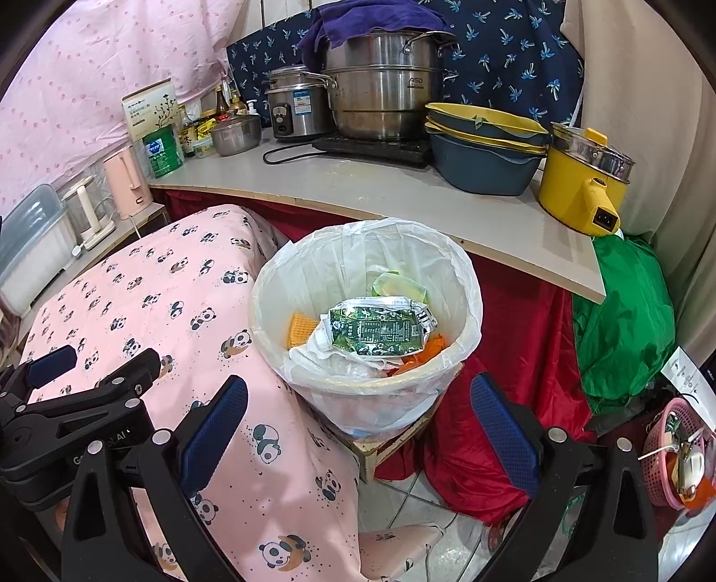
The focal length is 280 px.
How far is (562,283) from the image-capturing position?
282mm

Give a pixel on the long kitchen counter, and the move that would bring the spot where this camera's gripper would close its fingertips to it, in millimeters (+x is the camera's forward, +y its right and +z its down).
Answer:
(402, 192), offset (307, 71, -218)

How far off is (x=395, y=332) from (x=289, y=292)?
152 mm

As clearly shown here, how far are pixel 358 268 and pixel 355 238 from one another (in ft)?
0.159

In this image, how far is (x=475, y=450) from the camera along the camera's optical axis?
0.593 metres

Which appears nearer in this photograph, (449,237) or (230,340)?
(230,340)

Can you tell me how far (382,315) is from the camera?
334 mm

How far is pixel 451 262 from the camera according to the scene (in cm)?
32.0

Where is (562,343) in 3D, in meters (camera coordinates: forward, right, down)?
(0.440, 0.403, 0.085)

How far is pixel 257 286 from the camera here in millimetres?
302

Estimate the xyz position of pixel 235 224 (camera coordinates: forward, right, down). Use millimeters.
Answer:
(446, -222, -135)

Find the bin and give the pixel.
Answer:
(367,314)

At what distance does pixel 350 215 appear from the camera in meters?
0.404

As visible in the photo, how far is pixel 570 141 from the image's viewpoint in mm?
295

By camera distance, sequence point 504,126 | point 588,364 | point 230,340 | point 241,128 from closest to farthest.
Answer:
1. point 230,340
2. point 504,126
3. point 588,364
4. point 241,128

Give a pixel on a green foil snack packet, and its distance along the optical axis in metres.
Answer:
(381, 331), 0.330 metres

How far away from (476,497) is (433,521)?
0.629ft

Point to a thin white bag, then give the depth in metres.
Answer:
(313, 268), 0.394 metres

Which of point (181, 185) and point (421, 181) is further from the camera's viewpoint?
point (181, 185)

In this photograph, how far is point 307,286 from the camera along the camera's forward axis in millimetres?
397

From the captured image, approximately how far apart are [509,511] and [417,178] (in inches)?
36.20

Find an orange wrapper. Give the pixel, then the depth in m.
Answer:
(299, 330), 0.380 m
